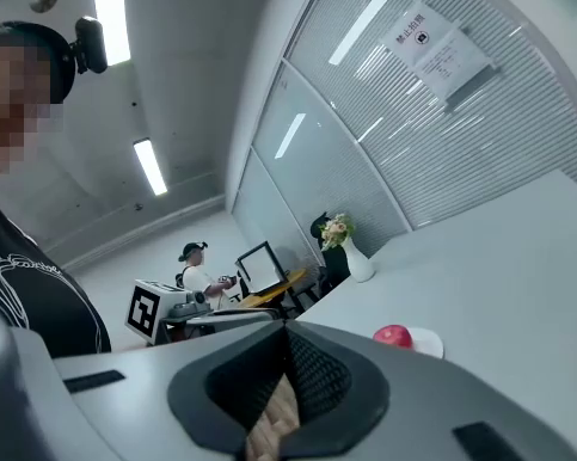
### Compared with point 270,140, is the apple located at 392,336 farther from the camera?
no

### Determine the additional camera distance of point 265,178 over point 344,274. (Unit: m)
Close to 0.96 meters.

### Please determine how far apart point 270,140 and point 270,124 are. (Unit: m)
They're about 0.18 meters apart.

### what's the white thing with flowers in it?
a vase

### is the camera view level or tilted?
noticeably tilted

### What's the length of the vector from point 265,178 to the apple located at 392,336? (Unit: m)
Looks like 2.28 meters.

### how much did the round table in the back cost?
Can't tell the table's price from a photo.

